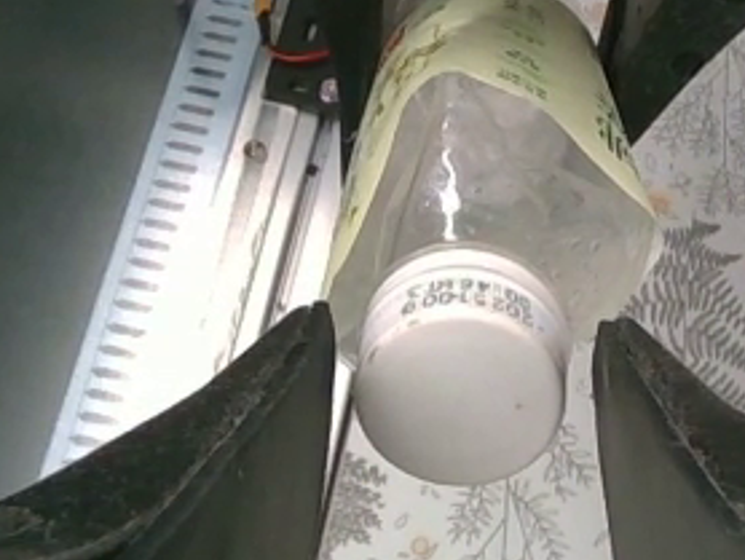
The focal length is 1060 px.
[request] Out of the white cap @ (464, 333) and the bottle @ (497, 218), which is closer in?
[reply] I'd say the white cap.
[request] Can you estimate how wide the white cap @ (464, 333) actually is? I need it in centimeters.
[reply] 2.8 cm wide.
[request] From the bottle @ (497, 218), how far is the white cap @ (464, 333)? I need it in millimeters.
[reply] 31 mm
